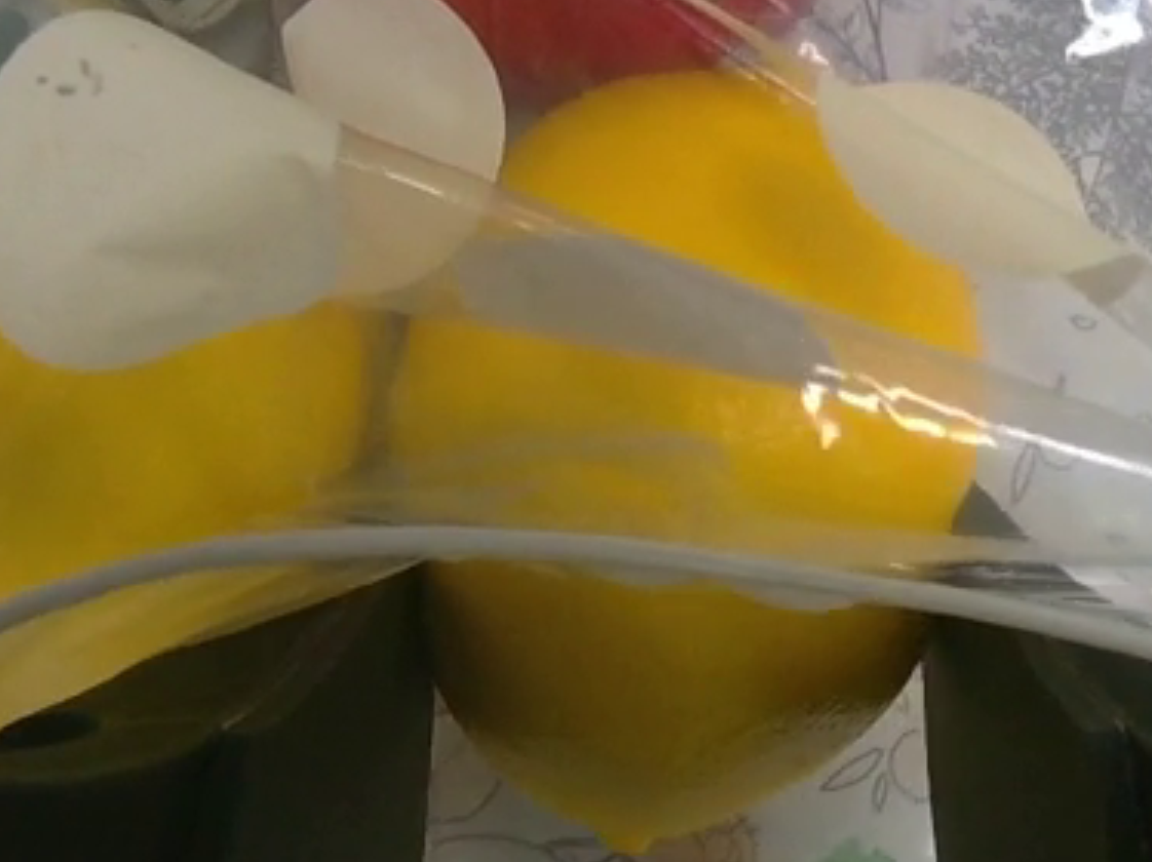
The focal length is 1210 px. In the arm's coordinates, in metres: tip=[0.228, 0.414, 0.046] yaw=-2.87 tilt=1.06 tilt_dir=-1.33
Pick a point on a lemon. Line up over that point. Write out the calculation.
Lemon: at (648, 709)
Where the gripper would land: (695, 507)
Gap right in the image ≈ -0.006 m
Gap up in the image ≈ -0.020 m
Image right, in the arm's axes = (cos(yaw), sin(yaw)) = (cos(-2.87), sin(-2.87)) = (-0.963, -0.268)
Image up, in the arm's axes = (-sin(yaw), cos(yaw)) = (0.268, -0.963)
Move = gap right * image right + gap up * image up = -0.006 * (-0.963, -0.268) + (-0.020) * (0.268, -0.963) = (0.000, 0.021) m
New position = tip + move = (0.228, 0.414) + (0.000, 0.021) = (0.228, 0.435) m
Length of the move = sqrt(0.000^2 + 0.021^2) = 0.021 m
Lined up already (within 0.02 m)? 0.021 >= 0.02, so no
